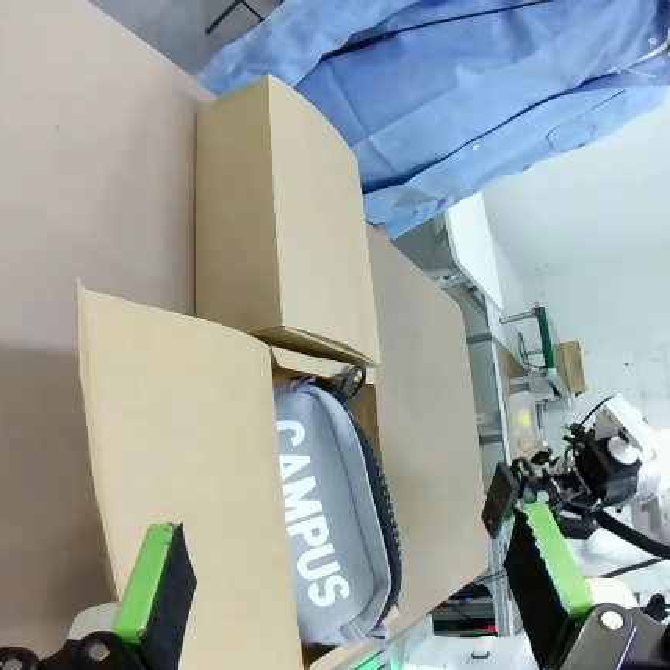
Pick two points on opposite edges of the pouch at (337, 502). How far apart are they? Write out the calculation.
Physical size ~ 19.0 cm
Edge pixels: (323, 388), (356, 641)
Size in the image = sqrt((356 - 323)**2 + (641 - 388)**2) = 255 px
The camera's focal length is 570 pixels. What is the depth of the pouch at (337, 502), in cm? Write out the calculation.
Distance from the camera = focal length * physical size / size in the image = 570 * 19.0 / 255 = 42.5 cm
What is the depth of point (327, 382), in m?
0.463
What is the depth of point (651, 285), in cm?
295.4
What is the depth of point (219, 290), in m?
0.442
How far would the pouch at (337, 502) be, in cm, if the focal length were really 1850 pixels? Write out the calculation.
Distance from the camera = focal length * physical size / size in the image = 1850 * 19.0 / 255 = 137.8 cm
